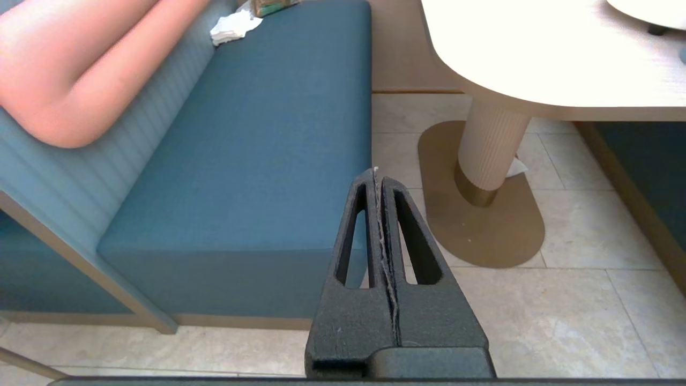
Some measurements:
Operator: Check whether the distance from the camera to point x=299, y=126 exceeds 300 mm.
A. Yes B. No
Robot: A
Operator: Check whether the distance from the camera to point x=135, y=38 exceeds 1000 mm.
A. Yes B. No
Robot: B
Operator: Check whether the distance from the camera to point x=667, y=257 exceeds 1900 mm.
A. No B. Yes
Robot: A
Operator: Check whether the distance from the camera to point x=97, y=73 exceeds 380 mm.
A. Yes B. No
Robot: A
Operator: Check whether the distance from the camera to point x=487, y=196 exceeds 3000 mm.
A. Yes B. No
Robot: B
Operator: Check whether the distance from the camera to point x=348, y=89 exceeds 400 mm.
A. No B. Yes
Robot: B
